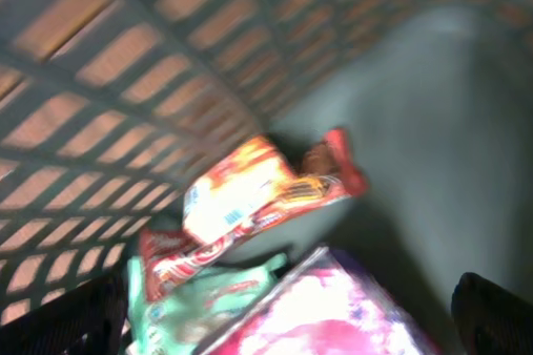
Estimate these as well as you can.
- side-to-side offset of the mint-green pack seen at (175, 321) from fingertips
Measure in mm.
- The lateral offset of the mint-green pack seen at (175, 321) from the gripper fingertips is 78 mm left.
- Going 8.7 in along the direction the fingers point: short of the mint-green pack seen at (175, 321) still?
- No
